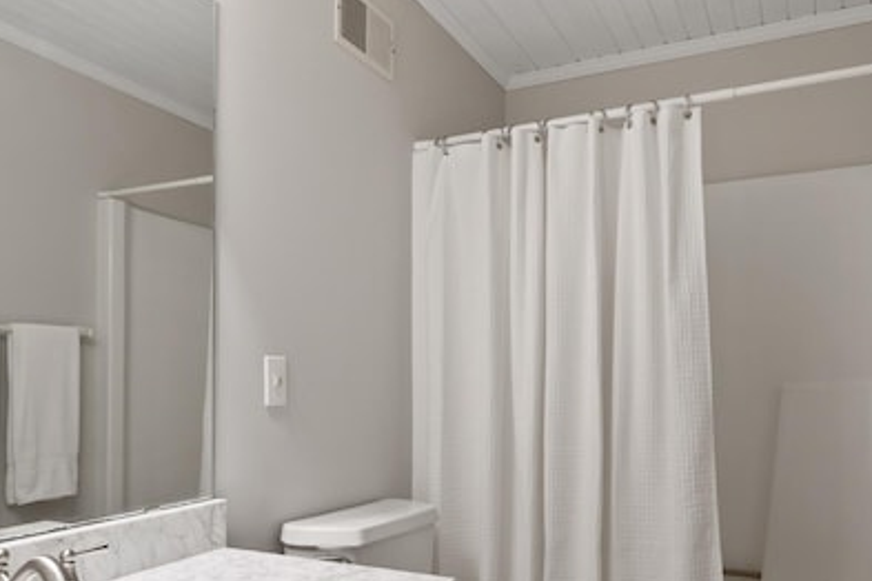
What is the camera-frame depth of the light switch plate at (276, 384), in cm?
165.9
